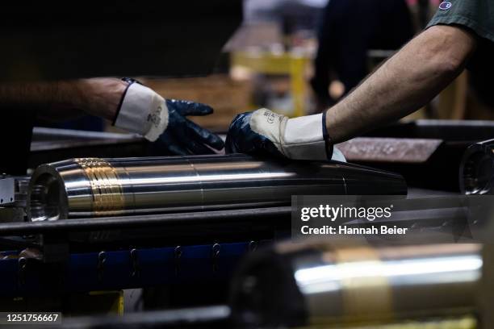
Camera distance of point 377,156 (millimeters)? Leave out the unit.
2712

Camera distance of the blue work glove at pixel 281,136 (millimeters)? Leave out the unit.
2266

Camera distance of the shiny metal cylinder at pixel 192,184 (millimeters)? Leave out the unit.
2153

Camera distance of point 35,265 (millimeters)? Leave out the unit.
2056

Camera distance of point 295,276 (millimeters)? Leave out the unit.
1516

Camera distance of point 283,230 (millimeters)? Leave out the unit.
2133

